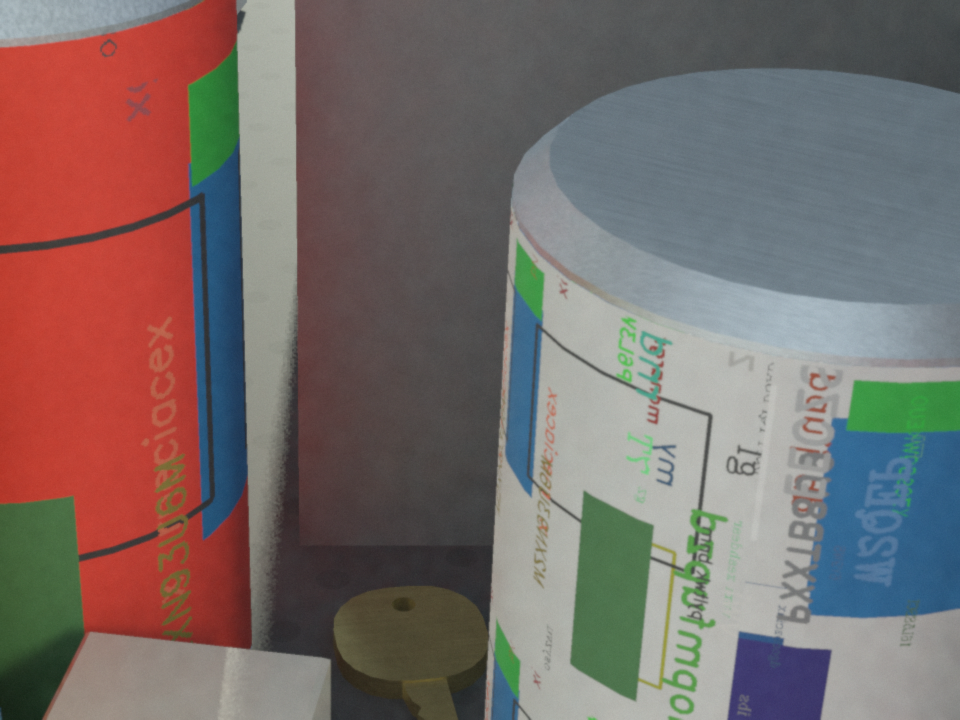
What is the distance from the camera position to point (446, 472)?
33.5cm

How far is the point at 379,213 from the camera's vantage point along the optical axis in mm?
310

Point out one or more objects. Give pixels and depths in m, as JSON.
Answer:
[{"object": "key", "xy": [412, 646], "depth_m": 0.311}]

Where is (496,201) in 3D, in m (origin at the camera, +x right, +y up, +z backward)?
(0.003, 0.026, -0.310)

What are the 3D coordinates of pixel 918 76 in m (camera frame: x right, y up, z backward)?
(0.070, 0.045, -0.304)

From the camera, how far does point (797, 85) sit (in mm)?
243

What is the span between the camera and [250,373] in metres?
0.394

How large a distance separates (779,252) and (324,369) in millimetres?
137

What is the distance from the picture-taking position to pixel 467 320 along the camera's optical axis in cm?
32.1

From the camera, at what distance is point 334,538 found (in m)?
0.341

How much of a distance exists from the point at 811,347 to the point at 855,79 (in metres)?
0.067

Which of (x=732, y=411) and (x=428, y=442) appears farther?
(x=428, y=442)

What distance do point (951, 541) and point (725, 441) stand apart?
0.088 ft

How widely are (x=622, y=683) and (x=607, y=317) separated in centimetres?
4.6

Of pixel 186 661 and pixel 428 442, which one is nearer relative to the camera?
pixel 186 661

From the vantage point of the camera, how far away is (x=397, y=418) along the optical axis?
0.329 meters

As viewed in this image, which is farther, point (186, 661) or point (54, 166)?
point (186, 661)

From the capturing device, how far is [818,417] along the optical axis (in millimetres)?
193
